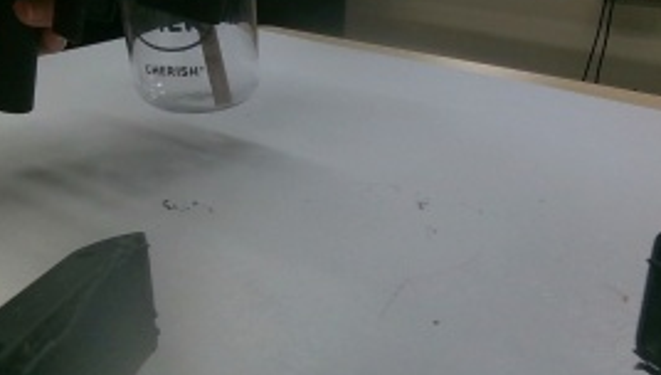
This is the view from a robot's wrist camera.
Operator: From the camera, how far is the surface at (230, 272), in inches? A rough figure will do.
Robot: Its depth is about 9 inches.
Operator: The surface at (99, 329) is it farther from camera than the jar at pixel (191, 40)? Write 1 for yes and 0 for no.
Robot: 0
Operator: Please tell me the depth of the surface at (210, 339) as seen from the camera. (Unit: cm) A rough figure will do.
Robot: Close to 19 centimeters.
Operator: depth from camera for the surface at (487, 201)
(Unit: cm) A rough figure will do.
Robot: 27 centimeters, roughly.
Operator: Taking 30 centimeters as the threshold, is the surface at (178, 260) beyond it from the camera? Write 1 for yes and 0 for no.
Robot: 0
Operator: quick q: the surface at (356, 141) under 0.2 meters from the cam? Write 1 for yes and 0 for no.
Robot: 0
